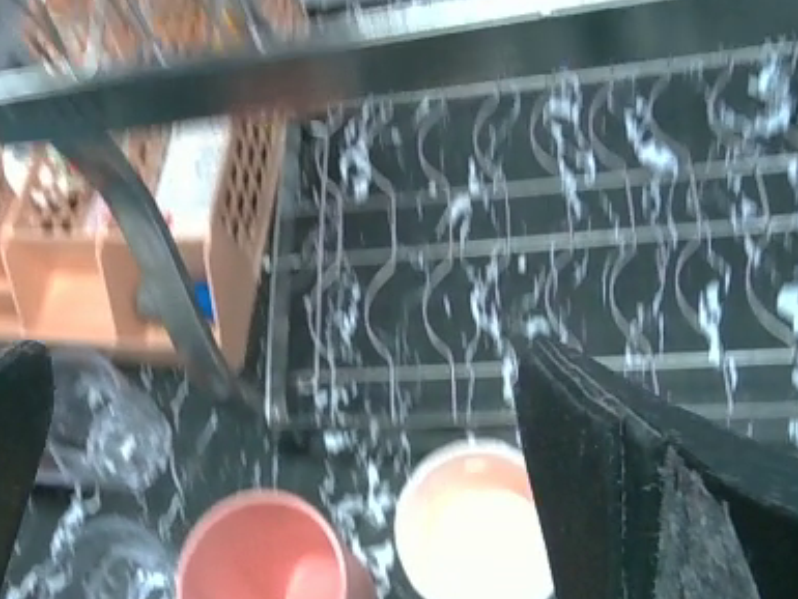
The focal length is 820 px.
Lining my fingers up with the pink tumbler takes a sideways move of 2.3 cm to the left.
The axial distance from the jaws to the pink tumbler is 7.2 cm.
